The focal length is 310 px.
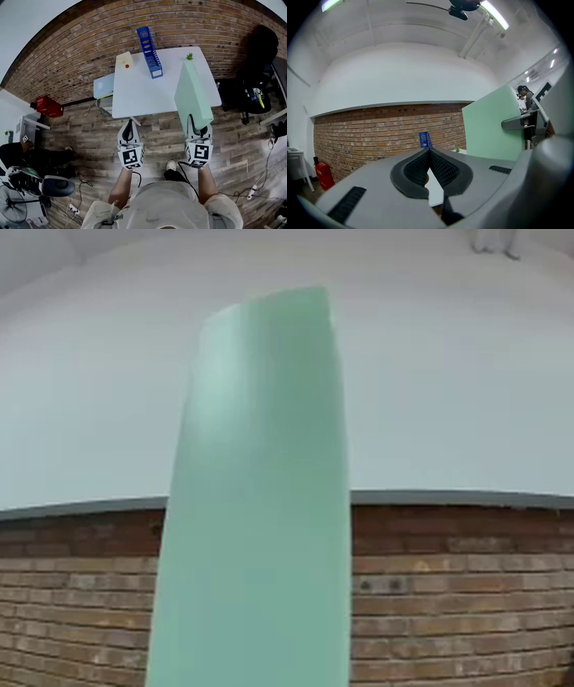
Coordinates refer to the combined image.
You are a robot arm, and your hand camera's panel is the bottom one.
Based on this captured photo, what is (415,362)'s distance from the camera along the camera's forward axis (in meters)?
1.017

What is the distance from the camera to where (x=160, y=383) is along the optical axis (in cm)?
100.1

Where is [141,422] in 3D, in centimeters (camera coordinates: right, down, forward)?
(-43.4, -12.5, 92.6)

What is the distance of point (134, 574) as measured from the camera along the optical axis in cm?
83.0

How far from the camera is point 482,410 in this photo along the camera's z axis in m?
0.925

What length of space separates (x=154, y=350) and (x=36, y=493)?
0.632 metres

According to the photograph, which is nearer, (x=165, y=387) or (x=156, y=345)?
(x=165, y=387)

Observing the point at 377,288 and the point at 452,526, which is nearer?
the point at 452,526

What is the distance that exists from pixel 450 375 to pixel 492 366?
18.2 centimetres

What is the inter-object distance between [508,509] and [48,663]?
1560 mm

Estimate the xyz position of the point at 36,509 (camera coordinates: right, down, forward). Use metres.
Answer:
(-0.818, 0.118, 0.843)

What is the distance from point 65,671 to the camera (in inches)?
26.15

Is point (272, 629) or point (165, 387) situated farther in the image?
point (165, 387)

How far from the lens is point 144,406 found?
95.9 cm

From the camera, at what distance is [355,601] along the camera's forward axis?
2.549 ft

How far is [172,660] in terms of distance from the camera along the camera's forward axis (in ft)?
0.215

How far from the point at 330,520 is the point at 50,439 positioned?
1180 millimetres
